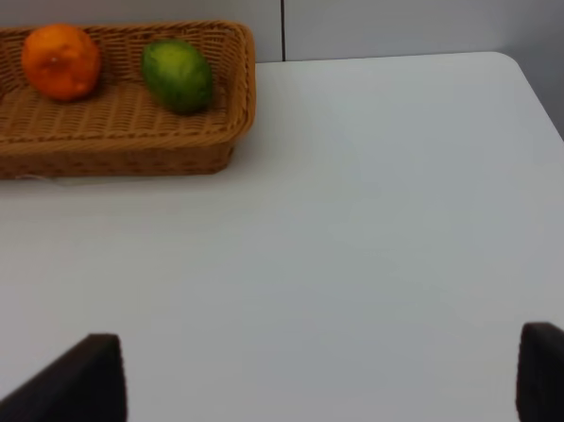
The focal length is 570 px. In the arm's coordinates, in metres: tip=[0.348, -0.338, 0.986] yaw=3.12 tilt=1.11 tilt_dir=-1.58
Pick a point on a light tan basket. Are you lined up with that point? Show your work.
Light tan basket: pixel (124, 134)
Where the gripper would land if lowered vertically: below the picture
Gap right in the picture ≈ -0.156 m
Gap up in the picture ≈ 0.309 m
Picture right, in the arm's axes = (cos(yaw), sin(yaw)) = (cos(3.12), sin(3.12)) = (-1.000, 0.022)
Picture up, in the arm's axes = (-sin(yaw), cos(yaw)) = (-0.022, -1.000)
Move = gap right × picture right + gap up × picture up = -0.156 × (-1.000, 0.022) + 0.309 × (-0.022, -1.000) = (0.149, -0.312) m
Goal = tip + move = (0.348, -0.338) + (0.149, -0.312) = (0.497, -0.650) m
Distance to move = √(0.149² + (-0.312)²) = 0.346 m
Lined up (within 0.02 m)? 0.346 ≥ 0.02, so no
